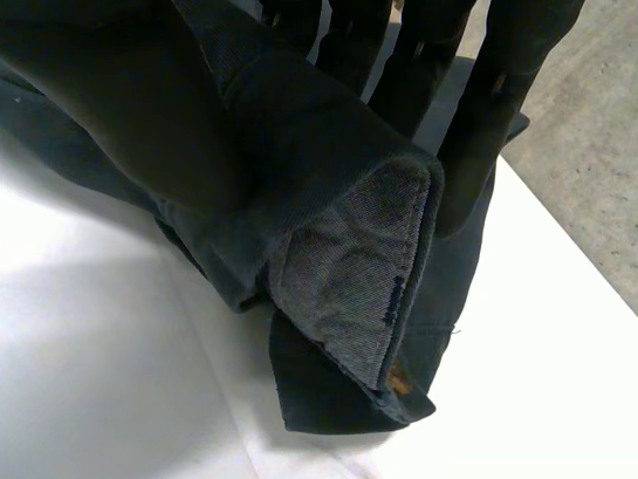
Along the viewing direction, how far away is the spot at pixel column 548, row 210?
I'd say 59.5 cm.
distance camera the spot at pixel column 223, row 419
Depth: 14.9 cm.
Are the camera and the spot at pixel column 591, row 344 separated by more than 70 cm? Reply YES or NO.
NO.
